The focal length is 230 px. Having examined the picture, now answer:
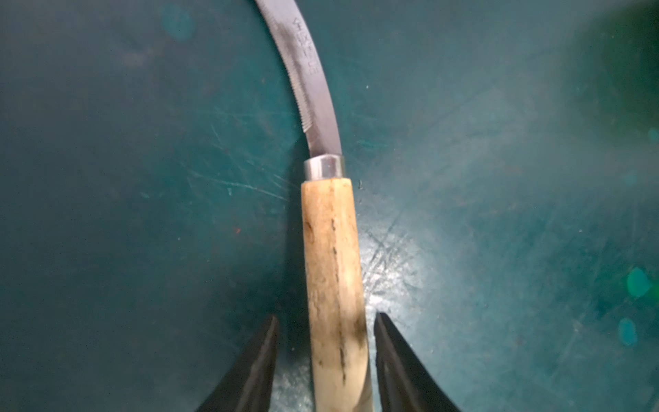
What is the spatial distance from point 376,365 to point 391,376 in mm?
11

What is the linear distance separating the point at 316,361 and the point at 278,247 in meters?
0.042

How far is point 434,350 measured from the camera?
0.112 metres

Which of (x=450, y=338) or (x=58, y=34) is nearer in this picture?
(x=58, y=34)

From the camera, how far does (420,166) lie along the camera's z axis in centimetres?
11.0

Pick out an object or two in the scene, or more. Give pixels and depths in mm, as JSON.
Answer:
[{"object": "sickle", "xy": [331, 249], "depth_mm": 81}, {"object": "grey blade", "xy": [308, 89], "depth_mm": 93}]

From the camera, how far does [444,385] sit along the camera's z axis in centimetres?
11.3

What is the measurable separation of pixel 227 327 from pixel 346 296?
5.1cm

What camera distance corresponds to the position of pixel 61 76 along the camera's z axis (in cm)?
8.1

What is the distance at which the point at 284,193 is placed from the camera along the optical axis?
97 mm

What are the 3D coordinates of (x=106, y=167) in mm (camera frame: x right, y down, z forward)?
(-80, -11, 84)

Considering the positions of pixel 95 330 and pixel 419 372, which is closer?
pixel 419 372

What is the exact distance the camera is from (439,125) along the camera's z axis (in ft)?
0.370

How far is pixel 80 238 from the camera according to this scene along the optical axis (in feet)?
0.269

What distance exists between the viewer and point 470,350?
4.58 inches

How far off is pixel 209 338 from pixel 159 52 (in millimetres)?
105

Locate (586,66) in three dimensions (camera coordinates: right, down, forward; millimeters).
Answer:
(150, -73, 133)

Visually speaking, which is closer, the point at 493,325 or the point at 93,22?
the point at 93,22
